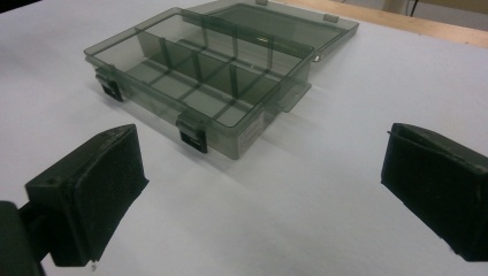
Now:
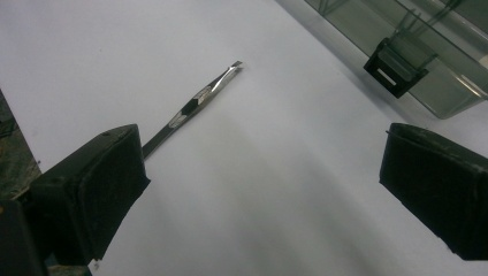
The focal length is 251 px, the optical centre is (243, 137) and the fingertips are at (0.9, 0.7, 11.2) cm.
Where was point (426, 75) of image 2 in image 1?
[205, 133]
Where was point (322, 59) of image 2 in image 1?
[157, 140]
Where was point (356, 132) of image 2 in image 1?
[180, 182]
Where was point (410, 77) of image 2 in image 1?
[197, 137]
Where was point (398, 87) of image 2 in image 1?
[200, 146]
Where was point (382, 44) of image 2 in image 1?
[177, 122]
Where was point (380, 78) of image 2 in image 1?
[192, 143]
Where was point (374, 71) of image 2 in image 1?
[188, 140]
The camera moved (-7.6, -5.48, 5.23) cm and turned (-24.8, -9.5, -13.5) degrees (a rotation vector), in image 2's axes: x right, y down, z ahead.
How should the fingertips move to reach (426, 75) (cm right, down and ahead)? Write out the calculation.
Same point in image 1: (205, 133)
Lens distortion: small
Corrected for the turn = (205, 133) rotated by (24.8, 9.5, 13.5) degrees = (261, 13)
Shift in x = 261 - 426 = -165 px
Pixels from centre = 261 - 243 = 18 px
Depth = (focal length * move right - pixels from centre * move ahead) / shift = (251 * (-7.6) - 18 * 5.23) / (-165) = (-1907.6 - 94.14) / (-165) = -2001.74 / (-165) = 12.1 cm
Right of the camera = (x - centre x) * depth / focal length = (426 - 243) * 12.1 / 251 = 8.8 cm
Down from the camera = (y - centre y) * depth / focal length = (75 - 137) * 12.1 / 251 = -3.0 cm
Offset = (right, down, depth) - fingertips = (8.8, -3.0, 12.1) - (0.9, 0.7, 11.2) = (7.9, -3.7, 0.9) cm
Between the fingers? no
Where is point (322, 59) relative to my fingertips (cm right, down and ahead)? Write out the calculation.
Same point in image 1: (157, 140)
Lens distortion: small
Corrected for the turn = (157, 140) rotated by (24.8, 9.5, 13.5) degrees = (210, 10)
Shift in x = 210 - 322 = -112 px
Pixels from centre = 210 - 243 = -33 px
Depth = (focal length * move right - pixels from centre * move ahead) / shift = (251 * (-7.6) - (-33) * 5.23) / (-112) = (-1907.6 - (-172.59)) / (-112) = -1735.01 / (-112) = 15.5 cm
Right of the camera = (x - centre x) * depth / focal length = (322 - 243) * 15.5 / 251 = 4.9 cm
Down from the camera = (y - centre y) * depth / focal length = (59 - 137) * 15.5 / 251 = -4.8 cm
Offset = (right, down, depth) - fingertips = (4.9, -4.8, 15.5) - (0.9, 0.7, 11.2) = (4.0, -5.5, 4.3) cm
Between the fingers? no
